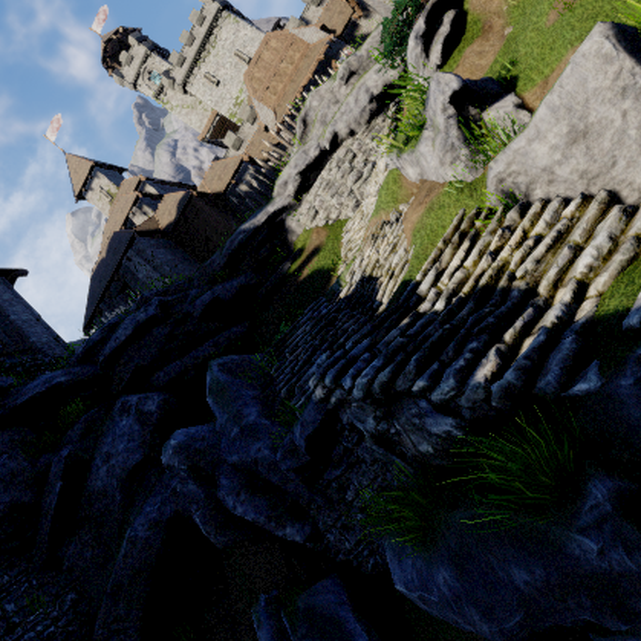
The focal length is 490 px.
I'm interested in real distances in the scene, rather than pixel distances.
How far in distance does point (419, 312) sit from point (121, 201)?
3394 centimetres

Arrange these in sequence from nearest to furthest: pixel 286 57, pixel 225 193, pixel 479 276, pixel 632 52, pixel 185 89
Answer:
pixel 632 52, pixel 479 276, pixel 286 57, pixel 225 193, pixel 185 89

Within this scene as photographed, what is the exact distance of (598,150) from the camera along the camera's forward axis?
18.8 ft

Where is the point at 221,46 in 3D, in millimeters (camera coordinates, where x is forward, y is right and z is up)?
(51379, -11271, 31002)

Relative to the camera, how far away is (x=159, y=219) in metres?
30.7

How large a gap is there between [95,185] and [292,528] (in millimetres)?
42017

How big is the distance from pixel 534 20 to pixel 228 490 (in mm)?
10904

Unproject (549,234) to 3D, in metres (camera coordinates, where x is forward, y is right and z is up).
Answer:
(6.05, 2.79, 1.08)

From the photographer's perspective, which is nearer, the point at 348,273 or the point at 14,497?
the point at 348,273

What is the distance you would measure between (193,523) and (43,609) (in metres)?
3.89

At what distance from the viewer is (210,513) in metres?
10.8

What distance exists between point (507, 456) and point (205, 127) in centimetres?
5925

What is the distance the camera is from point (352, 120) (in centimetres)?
1865

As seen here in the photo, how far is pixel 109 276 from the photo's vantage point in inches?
1081

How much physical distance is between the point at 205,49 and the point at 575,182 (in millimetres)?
56759

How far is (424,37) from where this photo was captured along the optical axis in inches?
451

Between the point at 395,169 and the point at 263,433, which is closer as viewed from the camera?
the point at 263,433

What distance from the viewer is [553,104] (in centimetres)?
590

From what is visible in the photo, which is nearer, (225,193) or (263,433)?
(263,433)

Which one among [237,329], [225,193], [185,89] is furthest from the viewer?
[185,89]

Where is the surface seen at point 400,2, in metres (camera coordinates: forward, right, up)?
(11.71, 2.03, 8.14)

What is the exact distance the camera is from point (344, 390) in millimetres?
6714

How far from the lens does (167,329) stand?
17.4 metres
